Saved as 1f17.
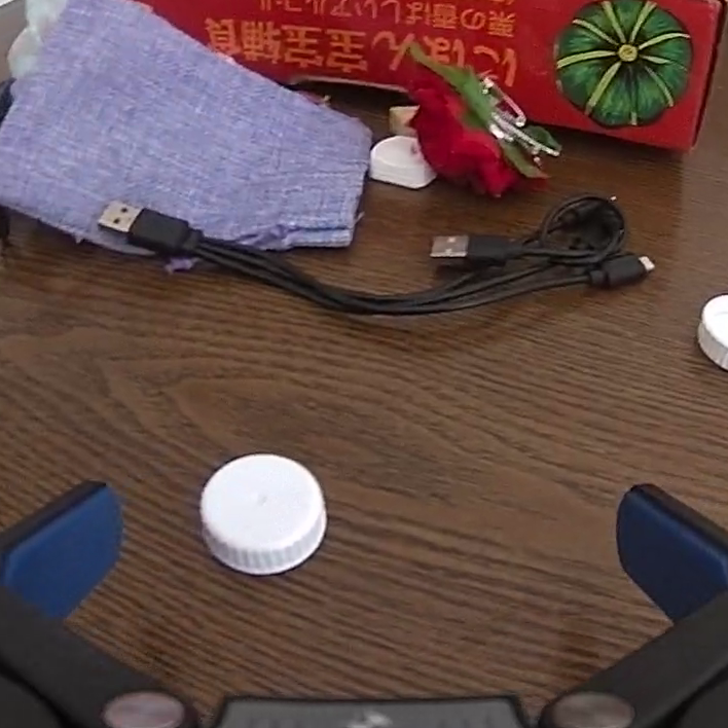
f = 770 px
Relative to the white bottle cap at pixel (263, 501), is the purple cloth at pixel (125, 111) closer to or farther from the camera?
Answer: Farther
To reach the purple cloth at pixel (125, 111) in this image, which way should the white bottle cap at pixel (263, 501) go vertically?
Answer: Up
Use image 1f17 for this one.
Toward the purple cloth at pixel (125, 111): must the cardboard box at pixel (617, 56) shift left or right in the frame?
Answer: Left
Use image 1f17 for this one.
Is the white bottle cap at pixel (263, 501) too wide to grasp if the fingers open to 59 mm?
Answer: No
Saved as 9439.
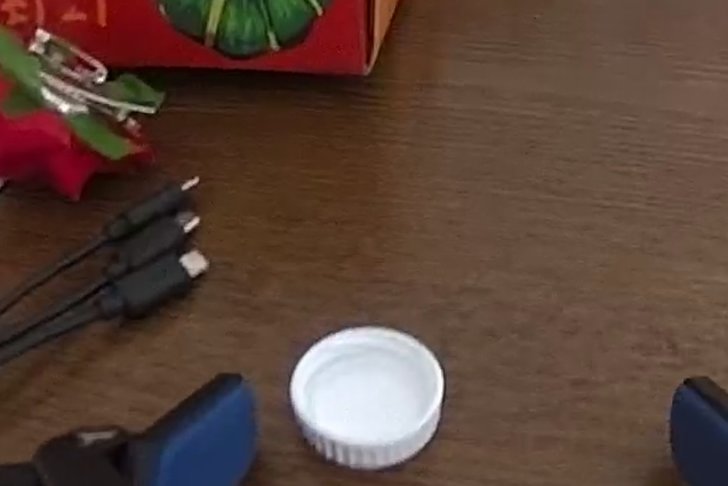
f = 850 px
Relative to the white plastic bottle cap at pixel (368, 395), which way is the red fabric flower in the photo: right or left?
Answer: Left
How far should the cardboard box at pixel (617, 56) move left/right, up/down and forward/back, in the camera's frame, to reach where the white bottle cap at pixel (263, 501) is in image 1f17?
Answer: Left: 129 mm; down: 152 mm; back: 123 mm
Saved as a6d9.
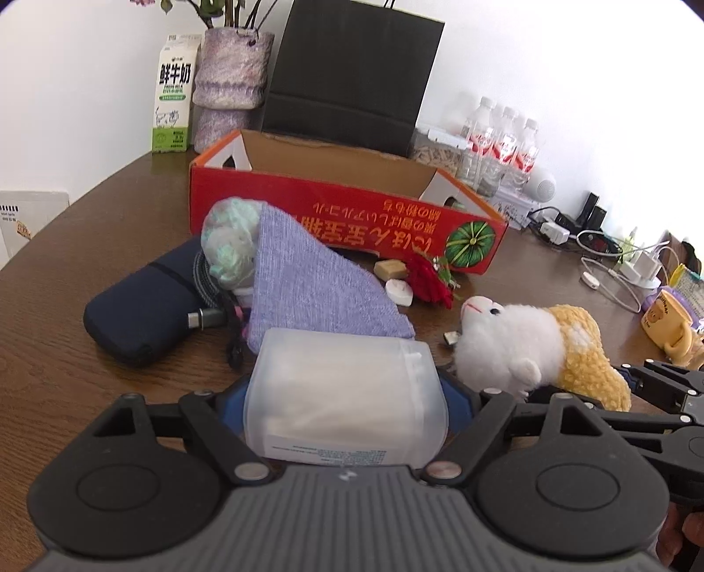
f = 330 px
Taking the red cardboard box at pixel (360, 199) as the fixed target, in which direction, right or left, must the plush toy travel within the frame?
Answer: Left
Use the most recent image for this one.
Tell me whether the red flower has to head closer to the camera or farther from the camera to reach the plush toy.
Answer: Closer
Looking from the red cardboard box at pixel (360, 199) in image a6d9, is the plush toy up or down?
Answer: Down
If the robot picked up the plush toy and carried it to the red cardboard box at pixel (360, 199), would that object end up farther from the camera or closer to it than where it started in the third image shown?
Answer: Farther
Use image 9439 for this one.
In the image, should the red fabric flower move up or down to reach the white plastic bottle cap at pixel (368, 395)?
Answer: Down
